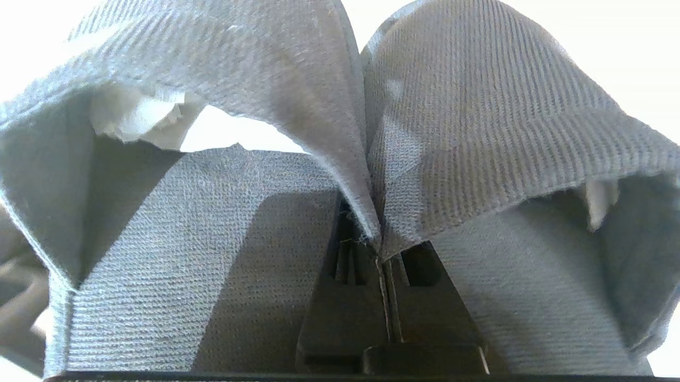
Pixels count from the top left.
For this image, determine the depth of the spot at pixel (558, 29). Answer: Roughly 14.7 in.
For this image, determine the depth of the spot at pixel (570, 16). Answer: Roughly 14.6 in.
